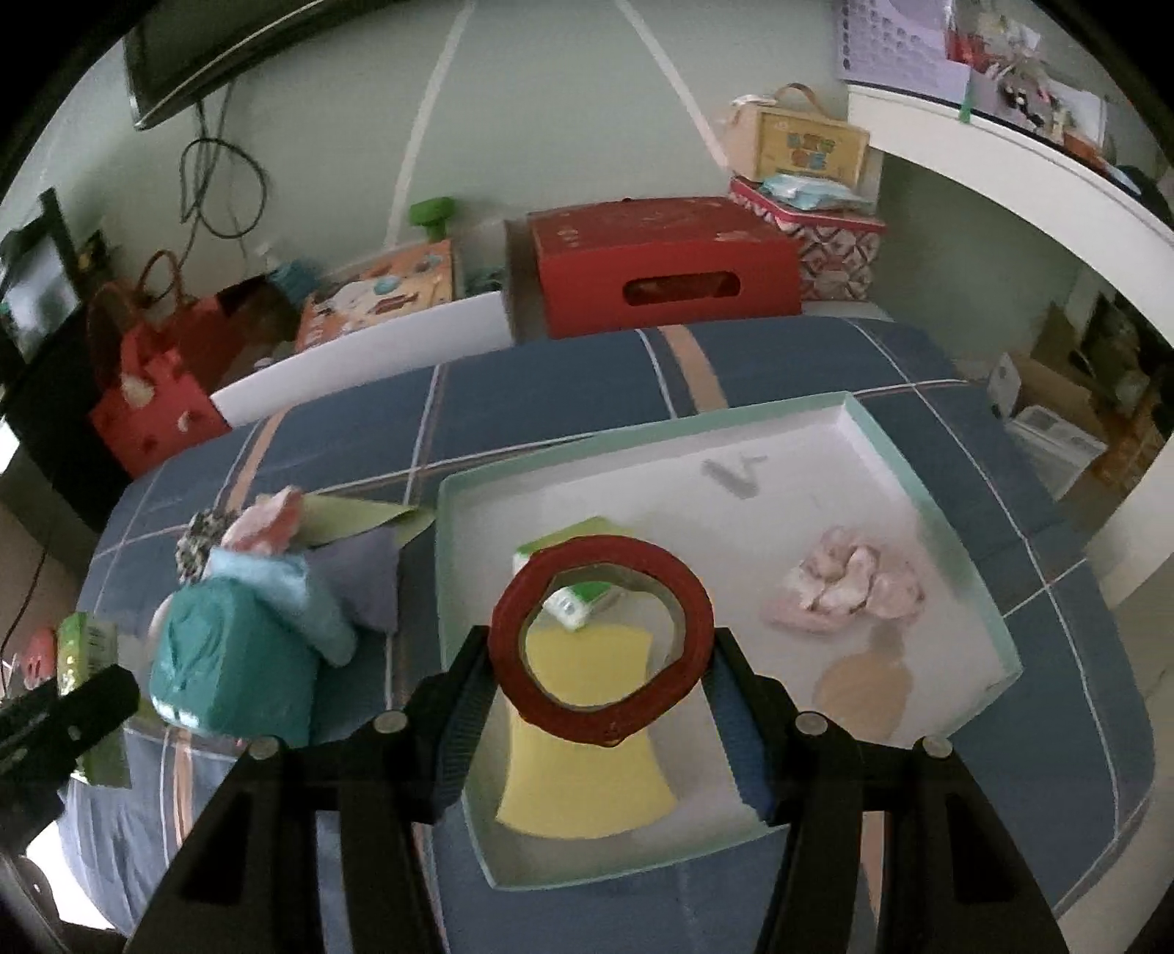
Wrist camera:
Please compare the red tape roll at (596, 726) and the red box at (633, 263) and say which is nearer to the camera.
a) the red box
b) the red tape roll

b

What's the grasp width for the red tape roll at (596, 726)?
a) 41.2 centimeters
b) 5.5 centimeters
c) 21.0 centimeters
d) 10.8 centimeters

b

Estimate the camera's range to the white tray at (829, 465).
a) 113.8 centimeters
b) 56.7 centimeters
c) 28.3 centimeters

c

